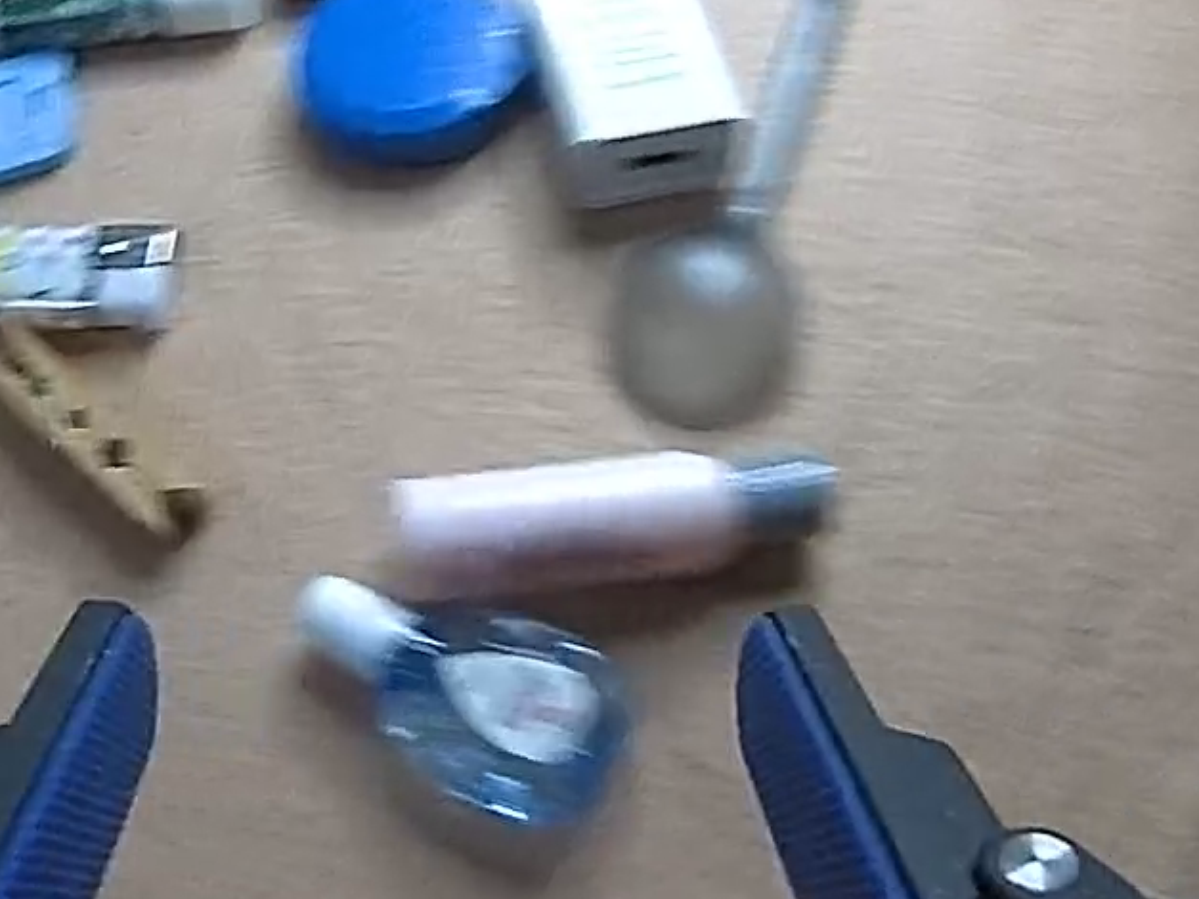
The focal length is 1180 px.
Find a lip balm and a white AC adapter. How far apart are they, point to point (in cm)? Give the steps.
Lip balm: pixel (675, 513), depth ≈ 18.7 cm
White AC adapter: pixel (643, 100), depth ≈ 22.5 cm
Difference in the image plane ≈ 7.4 cm
Depth difference = 22.5 - 18.7 = 3.8 cm
Straight-line distance = √(difference in the image plane² + depth difference²) = √(7.4² + 3.8²) = 8.3 cm
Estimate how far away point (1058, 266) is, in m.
0.223
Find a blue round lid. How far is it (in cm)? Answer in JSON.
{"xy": [410, 64], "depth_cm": 24.7}
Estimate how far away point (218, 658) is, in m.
0.200
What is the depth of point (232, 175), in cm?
25.4
